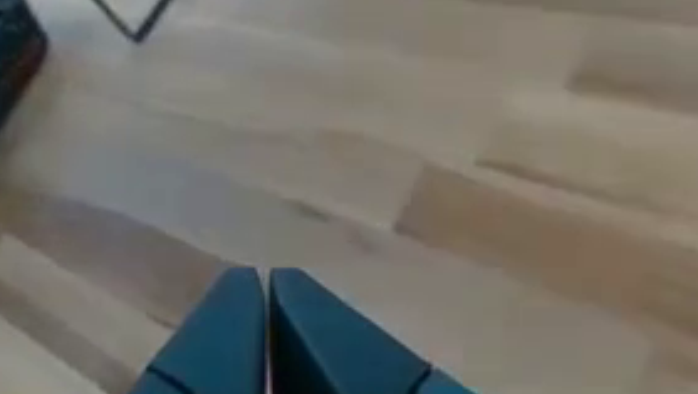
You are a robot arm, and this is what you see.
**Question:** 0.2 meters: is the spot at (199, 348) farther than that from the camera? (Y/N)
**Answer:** N

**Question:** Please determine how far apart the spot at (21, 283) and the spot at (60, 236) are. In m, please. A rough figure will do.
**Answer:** I'd say 0.04 meters.

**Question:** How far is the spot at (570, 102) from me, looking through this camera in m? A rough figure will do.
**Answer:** Around 0.38 meters.

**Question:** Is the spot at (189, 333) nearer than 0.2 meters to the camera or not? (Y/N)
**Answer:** Y

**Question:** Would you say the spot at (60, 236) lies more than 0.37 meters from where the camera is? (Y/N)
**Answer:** Y

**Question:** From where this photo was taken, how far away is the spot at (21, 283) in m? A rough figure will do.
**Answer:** Roughly 0.47 meters from the viewpoint.

